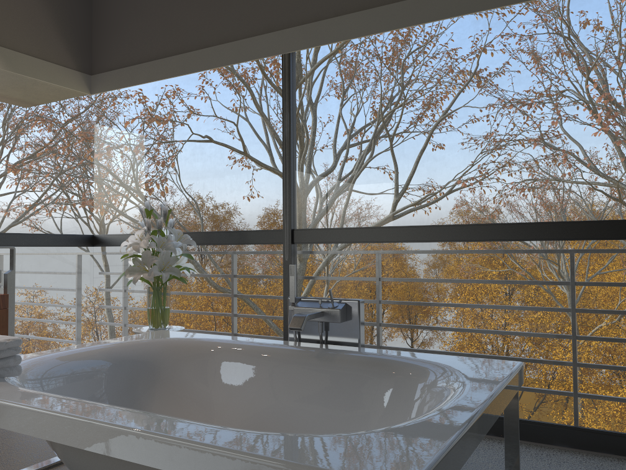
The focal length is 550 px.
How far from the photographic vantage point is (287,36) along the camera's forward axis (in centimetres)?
342

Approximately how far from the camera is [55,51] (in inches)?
160

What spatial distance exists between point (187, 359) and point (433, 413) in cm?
156

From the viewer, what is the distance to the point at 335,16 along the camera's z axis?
3.27m

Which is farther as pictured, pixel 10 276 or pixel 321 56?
pixel 321 56

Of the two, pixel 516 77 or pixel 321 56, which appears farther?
pixel 321 56

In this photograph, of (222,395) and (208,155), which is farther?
(208,155)

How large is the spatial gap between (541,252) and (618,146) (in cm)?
762

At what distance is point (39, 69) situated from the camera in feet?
12.9

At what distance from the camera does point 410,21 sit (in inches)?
119

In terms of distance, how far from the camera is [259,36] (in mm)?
3528

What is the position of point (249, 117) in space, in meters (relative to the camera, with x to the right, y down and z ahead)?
(-0.66, -1.24, 5.77)

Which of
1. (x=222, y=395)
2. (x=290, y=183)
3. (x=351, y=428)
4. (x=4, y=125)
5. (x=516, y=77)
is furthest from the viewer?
(x=4, y=125)

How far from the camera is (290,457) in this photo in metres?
1.21

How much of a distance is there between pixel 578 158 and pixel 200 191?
11099 millimetres

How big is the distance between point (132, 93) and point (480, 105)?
4329mm

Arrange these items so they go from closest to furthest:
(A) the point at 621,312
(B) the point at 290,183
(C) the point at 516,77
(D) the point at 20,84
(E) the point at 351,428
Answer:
1. (E) the point at 351,428
2. (B) the point at 290,183
3. (C) the point at 516,77
4. (A) the point at 621,312
5. (D) the point at 20,84

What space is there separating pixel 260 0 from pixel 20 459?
291 cm

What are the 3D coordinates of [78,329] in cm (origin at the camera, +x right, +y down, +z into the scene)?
(-368, 149, 866)

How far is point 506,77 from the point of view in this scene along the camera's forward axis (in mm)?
4609

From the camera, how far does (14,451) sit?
8.69 feet

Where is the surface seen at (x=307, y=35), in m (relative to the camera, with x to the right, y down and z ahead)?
(-0.04, -1.22, 3.35)

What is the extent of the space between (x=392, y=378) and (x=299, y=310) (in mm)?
634
